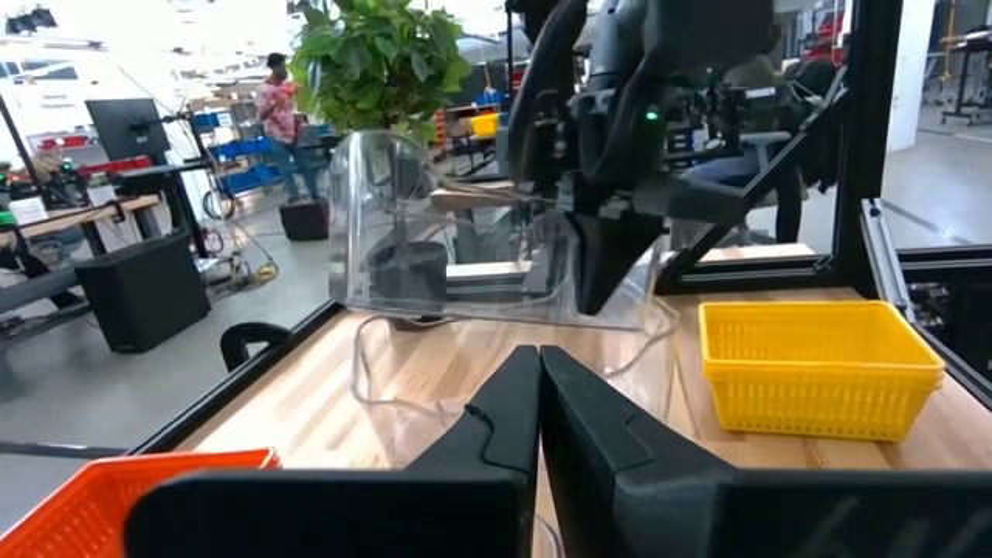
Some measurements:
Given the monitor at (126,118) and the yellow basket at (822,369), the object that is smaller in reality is the yellow basket.
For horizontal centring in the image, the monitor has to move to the right.
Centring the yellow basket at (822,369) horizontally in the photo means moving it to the left.
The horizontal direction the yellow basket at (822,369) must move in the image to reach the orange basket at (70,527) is left.
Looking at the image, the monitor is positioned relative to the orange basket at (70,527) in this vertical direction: up.
